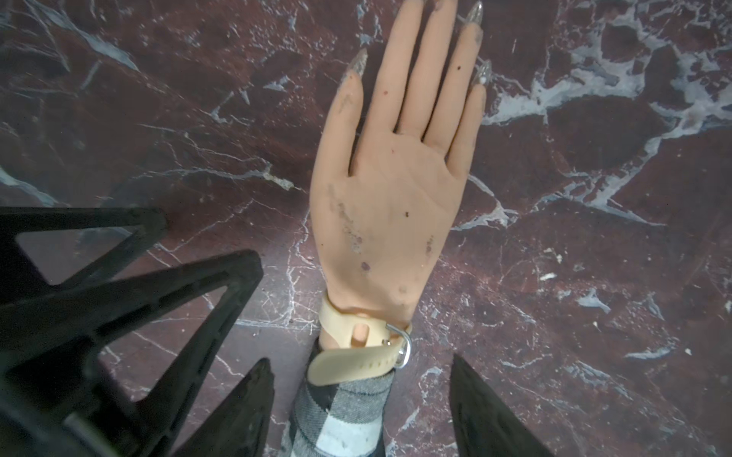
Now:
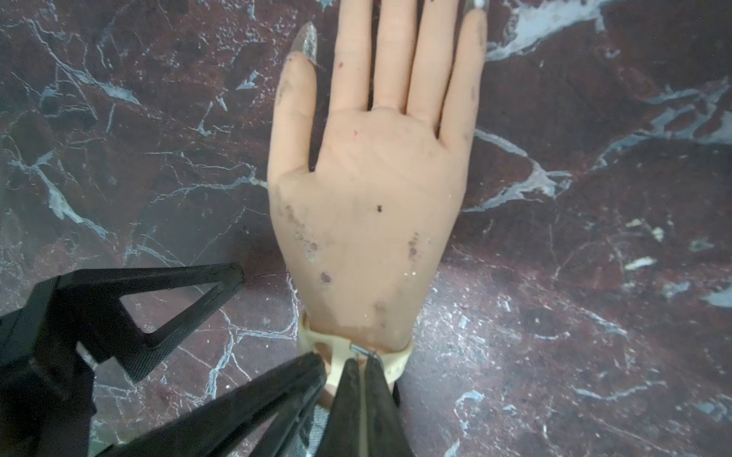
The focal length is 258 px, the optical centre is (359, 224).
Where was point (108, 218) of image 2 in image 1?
[63, 185]
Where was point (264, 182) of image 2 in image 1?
[279, 179]
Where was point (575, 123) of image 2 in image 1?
[524, 179]
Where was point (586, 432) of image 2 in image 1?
[504, 392]
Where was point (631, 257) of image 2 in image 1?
[543, 272]
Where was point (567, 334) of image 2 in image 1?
[502, 323]
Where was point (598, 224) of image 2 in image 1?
[529, 249]
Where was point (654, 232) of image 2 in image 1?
[557, 257]
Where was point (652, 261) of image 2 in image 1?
[554, 275]
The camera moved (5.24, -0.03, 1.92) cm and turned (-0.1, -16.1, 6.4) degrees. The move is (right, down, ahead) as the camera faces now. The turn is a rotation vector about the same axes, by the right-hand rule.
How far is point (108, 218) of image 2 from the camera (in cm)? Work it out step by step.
Match in image 1: (63, 185)
Lens distortion: small
Without the rotation = (63, 185) rotated by (0.1, 16.1, -6.4) degrees = (191, 216)
Parallax in x = 191 - 108 = 83 px
Pixels from centre = 191 - 359 = -168 px
Depth = (focal length * move right - pixels from centre * move ahead) / parallax = (258 * 5.24 - (-168) * 1.92) / 83 = (1351.92 - (-322.56)) / 83 = 1674.48 / 83 = 20.2 cm
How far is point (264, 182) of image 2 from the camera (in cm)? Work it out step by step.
Match in image 1: (279, 179)
Lens distortion: small
Without the rotation = (279, 179) rotated by (0.1, 16.1, -6.4) degrees = (350, 185)
Parallax in x = 350 - 264 = 86 px
Pixels from centre = 350 - 359 = -9 px
Depth = (focal length * move right - pixels from centre * move ahead) / parallax = (258 * 5.24 - (-9) * 1.92) / 86 = (1351.92 - (-17.28)) / 86 = 1369.2 / 86 = 15.9 cm
